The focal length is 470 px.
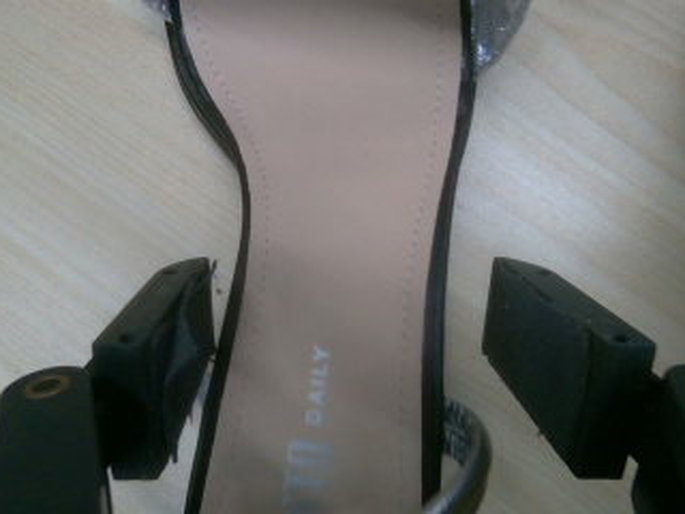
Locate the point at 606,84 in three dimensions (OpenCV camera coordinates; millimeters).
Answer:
(75, -49, 137)

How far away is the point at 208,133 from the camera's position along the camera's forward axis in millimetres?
140

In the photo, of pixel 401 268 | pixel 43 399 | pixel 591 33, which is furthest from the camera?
pixel 591 33

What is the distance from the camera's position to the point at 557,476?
142 mm

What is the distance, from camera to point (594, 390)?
0.232 ft

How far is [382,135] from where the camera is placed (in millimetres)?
123

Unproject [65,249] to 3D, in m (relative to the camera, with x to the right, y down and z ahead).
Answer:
(-0.090, -0.002, 0.144)

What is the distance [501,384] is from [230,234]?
0.094 metres

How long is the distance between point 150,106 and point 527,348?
0.125 meters

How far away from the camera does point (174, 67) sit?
5.26 inches

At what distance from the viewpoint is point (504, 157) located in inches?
5.48

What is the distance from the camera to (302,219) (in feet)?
0.387

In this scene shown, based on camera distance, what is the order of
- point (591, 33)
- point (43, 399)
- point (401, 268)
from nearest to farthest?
point (43, 399)
point (401, 268)
point (591, 33)

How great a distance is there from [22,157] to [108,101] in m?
0.034

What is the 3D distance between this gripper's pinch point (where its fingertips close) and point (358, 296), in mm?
5

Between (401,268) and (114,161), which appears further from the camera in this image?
(114,161)

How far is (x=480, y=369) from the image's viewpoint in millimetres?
142

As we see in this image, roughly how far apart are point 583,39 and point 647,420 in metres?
0.111

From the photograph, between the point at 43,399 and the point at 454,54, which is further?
the point at 454,54

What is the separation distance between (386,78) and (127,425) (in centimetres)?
10.4

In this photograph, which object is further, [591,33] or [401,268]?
[591,33]

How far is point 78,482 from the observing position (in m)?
0.047

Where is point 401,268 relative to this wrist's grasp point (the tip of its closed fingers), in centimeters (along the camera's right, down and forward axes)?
(1.4, -0.4, 0.3)

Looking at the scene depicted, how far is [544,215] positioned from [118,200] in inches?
5.12

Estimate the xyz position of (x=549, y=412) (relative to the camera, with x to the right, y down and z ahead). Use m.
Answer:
(0.034, 0.026, 0.081)

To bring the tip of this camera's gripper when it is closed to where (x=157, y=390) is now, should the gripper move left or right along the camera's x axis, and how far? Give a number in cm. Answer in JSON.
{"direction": "left", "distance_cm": 2.8}

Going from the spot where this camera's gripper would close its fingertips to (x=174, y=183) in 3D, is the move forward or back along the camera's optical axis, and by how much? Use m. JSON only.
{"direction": "forward", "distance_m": 0.029}
